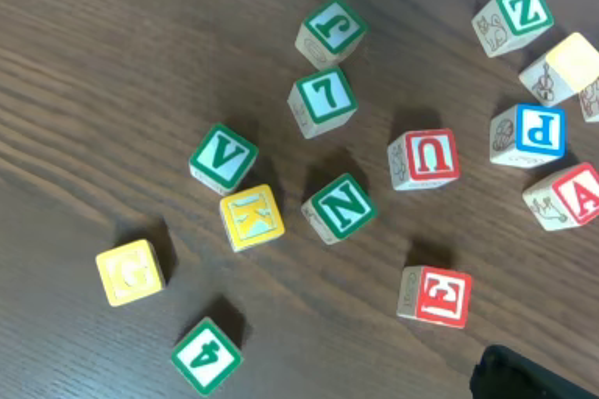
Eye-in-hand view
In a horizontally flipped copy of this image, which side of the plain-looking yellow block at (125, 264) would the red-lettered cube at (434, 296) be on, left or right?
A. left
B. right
A
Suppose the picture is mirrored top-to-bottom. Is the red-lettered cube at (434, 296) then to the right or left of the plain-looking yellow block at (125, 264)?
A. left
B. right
B
